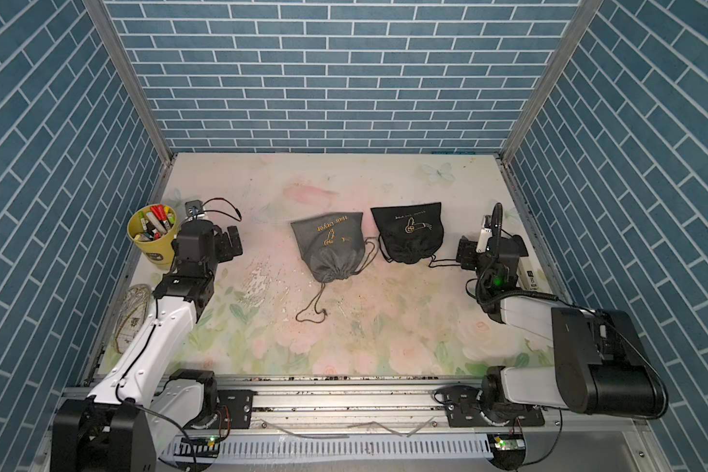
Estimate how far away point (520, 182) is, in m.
1.22
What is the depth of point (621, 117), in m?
0.80
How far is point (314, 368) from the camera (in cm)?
80.9
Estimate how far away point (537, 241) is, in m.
1.09
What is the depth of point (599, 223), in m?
0.86
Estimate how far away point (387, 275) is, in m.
0.96
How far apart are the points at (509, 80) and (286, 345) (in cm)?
96.3
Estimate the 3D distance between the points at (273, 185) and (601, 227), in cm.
89.2
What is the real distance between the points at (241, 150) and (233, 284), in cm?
50.5
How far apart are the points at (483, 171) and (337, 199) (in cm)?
52.0
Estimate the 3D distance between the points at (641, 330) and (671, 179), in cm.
32.2
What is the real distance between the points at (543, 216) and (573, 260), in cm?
17.4
